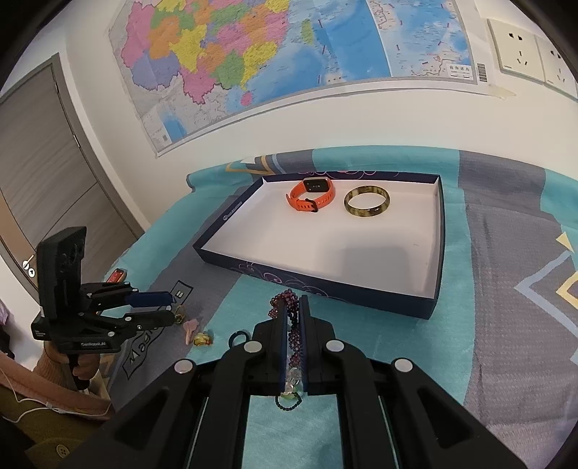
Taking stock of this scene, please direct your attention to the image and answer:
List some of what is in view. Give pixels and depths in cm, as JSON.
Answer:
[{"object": "box", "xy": [231, 220], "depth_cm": 34.1}]

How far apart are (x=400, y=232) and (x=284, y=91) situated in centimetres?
30.9

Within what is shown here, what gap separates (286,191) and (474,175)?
0.315 metres

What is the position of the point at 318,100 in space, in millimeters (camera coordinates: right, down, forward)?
(46, -251, 308)

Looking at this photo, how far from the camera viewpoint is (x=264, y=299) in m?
0.225

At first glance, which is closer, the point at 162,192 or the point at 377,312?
the point at 377,312

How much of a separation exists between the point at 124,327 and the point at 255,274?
0.151 metres

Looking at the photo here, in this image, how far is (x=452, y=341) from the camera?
0.417 ft

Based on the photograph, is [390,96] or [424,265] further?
[390,96]

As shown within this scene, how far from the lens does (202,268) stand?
0.300 m

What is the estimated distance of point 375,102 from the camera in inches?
10.54

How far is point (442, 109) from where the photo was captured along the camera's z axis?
21.6 cm

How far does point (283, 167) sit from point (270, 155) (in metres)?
0.043

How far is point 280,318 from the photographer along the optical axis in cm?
9.5

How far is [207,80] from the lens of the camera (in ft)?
1.170

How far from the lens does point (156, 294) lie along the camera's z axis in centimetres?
21.6

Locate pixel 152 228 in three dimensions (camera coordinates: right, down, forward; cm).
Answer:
(-36.2, -5.5, 49.8)

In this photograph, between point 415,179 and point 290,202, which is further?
point 290,202
